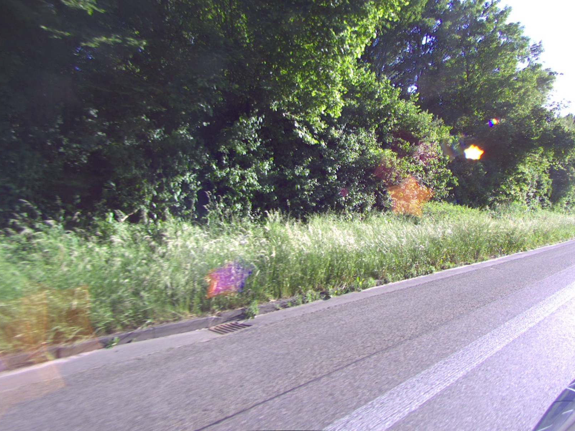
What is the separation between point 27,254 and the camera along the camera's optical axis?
17.6 feet

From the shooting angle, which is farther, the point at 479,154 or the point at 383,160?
the point at 479,154

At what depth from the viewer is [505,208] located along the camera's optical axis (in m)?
23.0

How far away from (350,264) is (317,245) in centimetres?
88

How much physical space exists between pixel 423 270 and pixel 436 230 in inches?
106

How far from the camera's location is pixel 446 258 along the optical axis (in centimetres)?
1010

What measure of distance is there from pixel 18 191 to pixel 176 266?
3.32 m

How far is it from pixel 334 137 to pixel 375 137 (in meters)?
2.80

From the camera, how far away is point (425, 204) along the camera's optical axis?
15761 millimetres

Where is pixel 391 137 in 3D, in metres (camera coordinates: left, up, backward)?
(-4.46, 3.24, -15.22)

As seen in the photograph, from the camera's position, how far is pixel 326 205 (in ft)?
40.5

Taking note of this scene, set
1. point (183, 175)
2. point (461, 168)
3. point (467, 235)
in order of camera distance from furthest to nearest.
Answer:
point (461, 168)
point (467, 235)
point (183, 175)

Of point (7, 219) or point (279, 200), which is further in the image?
point (279, 200)

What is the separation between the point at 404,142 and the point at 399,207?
3574 millimetres

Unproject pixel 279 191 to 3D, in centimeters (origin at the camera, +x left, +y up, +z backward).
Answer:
(25, 72, -1101)

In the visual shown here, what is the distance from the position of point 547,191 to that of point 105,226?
4325 centimetres

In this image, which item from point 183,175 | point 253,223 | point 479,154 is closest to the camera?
point 183,175

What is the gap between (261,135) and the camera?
10.9 m

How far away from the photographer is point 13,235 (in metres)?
6.79

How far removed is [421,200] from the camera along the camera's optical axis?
1579cm

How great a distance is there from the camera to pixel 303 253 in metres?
6.77

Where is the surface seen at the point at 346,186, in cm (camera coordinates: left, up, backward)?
(-208, 98, -1248)
